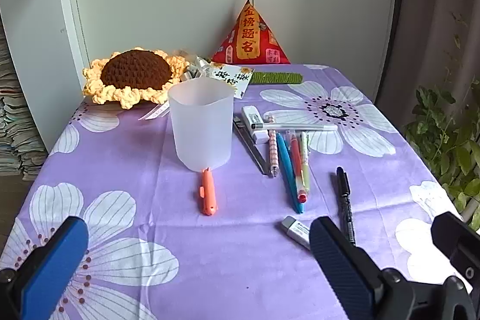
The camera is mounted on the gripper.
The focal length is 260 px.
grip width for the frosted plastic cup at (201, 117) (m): 0.069
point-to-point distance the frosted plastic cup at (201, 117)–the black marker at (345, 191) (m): 0.189
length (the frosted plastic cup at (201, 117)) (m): 0.113
